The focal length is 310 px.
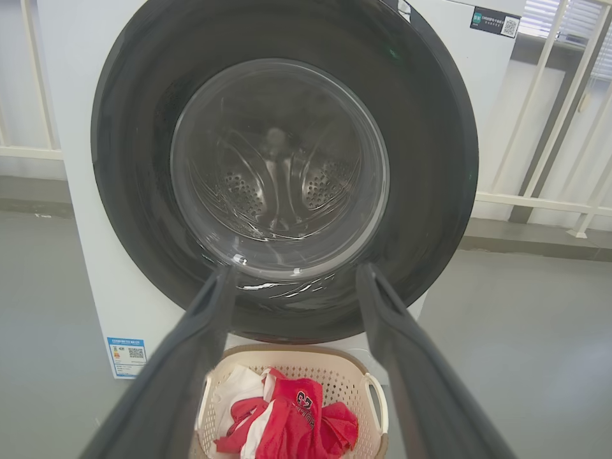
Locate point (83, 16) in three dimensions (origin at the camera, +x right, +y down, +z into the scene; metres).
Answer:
(-0.247, -0.236, 0.322)

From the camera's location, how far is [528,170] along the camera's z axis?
1.437m

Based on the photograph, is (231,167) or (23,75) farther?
(23,75)

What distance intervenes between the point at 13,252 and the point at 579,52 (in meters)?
2.141

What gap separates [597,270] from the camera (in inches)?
50.63

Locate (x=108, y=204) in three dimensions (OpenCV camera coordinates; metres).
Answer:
(-0.256, -0.032, 0.396)

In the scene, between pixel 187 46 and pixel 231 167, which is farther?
pixel 231 167

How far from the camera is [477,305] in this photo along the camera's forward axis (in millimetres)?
984

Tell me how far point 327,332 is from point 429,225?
0.703ft

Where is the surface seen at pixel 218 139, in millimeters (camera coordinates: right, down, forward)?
(-122, -125, 430)

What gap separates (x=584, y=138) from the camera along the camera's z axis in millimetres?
1351

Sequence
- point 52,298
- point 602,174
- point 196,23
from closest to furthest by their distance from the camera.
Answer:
point 196,23 → point 52,298 → point 602,174

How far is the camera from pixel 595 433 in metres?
0.613

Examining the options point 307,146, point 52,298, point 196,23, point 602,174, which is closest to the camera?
point 196,23

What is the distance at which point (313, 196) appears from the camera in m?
0.481

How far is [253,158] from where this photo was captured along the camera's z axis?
17.87 inches

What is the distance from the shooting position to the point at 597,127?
1.282 m

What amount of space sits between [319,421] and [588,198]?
1718mm

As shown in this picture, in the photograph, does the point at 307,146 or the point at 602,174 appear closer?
the point at 307,146

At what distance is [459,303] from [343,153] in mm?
763

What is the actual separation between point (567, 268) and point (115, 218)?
5.214 ft

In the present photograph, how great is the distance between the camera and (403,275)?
413 mm

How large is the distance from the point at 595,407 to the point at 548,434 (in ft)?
0.579
